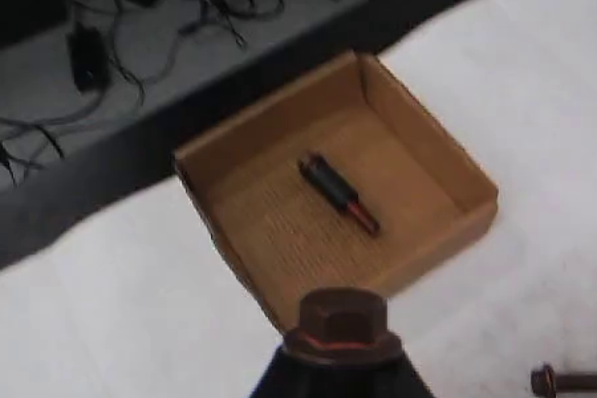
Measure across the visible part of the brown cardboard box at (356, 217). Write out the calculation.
True size ≈ 16.0 cm
Endpoints: (281, 89), (399, 289)
Size in the image = √((399 − 281)² + (289 − 89)²) = 232 px
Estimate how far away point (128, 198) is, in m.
0.47
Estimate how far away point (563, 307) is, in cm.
40.6
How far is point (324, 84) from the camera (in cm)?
46.4
